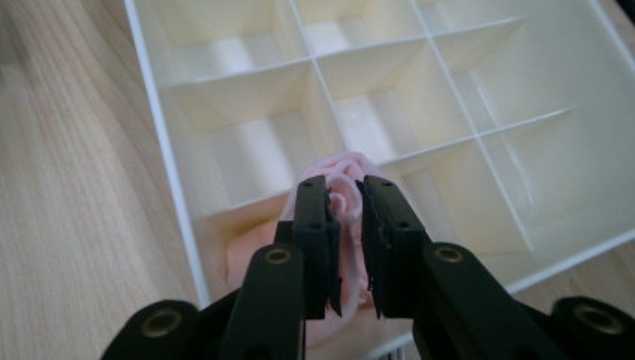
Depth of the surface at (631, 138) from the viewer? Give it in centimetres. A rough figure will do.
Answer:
15
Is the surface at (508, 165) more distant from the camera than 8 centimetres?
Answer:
Yes.
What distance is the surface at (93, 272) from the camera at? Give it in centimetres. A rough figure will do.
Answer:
16
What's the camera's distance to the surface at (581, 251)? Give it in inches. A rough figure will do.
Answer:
5
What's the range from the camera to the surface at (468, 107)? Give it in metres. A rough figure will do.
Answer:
0.21
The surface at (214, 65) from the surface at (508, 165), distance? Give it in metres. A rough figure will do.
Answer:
0.19
